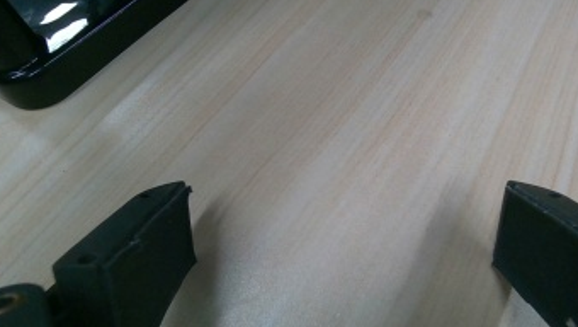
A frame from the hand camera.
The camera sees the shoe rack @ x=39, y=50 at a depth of 12.5 centimeters.
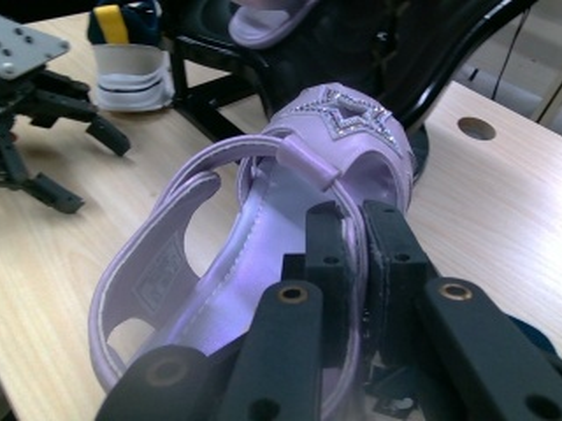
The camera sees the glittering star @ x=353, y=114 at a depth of 14.1 centimeters.
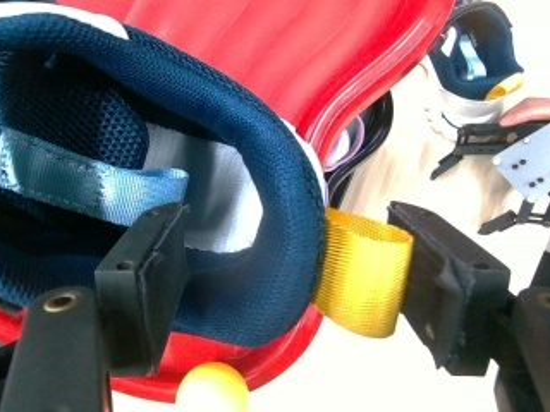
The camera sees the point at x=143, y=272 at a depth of 7.1 centimeters.
